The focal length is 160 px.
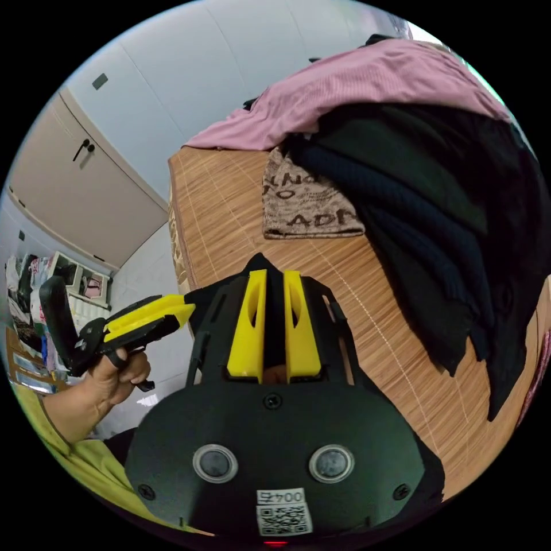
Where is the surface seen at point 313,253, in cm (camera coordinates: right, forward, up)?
(7.0, 30.2, 4.8)

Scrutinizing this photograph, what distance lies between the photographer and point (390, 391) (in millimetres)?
190

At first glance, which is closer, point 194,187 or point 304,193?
point 304,193

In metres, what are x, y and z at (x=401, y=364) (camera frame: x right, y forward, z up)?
(0.214, 0.202, -0.147)

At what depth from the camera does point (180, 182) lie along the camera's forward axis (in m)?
0.52

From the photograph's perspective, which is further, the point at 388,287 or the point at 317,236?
the point at 317,236

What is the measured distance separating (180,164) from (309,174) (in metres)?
0.70

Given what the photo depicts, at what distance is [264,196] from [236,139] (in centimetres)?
43.1

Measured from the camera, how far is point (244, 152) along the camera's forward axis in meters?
0.50

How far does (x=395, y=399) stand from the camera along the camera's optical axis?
0.18 m

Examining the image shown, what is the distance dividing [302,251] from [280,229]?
0.06 m

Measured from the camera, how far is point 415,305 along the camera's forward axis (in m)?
0.20

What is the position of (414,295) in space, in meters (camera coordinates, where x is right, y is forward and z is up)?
(0.227, 0.205, -0.028)

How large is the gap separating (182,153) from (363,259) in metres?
1.09

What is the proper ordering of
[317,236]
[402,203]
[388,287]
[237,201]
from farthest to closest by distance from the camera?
[237,201]
[317,236]
[388,287]
[402,203]

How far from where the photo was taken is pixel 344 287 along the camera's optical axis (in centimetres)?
26.8

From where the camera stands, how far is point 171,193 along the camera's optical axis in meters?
0.50

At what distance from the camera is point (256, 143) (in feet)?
1.55

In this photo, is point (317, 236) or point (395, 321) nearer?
point (395, 321)

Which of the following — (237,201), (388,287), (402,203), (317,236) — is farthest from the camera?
(237,201)

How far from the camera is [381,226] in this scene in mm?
252

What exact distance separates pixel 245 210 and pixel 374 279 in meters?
0.33

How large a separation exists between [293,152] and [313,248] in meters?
0.31
